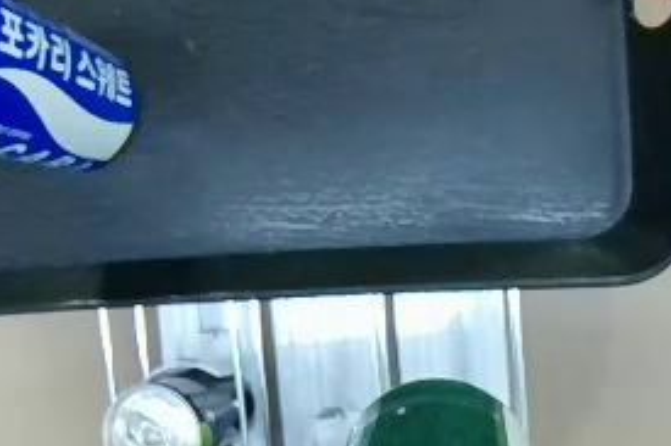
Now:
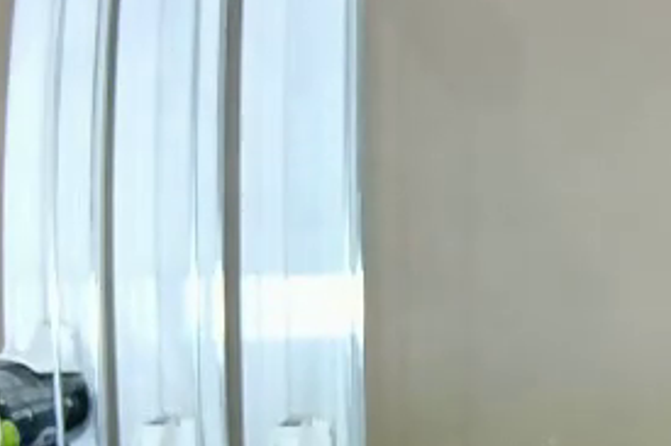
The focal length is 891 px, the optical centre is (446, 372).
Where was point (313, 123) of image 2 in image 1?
hidden
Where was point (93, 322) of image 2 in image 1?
[251, 328]
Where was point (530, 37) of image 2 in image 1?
hidden
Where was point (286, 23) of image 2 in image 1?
hidden
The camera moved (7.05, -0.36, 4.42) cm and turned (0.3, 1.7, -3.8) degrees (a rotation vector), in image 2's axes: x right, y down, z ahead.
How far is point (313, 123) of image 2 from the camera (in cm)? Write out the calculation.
Same point in image 1: hidden, so can't triangulate
Estimated depth ~ 47.2 cm
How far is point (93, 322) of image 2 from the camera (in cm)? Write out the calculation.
Same point in image 1: (251, 328)
Lens distortion: too large to triangulate
Estimated depth ~ 48.4 cm
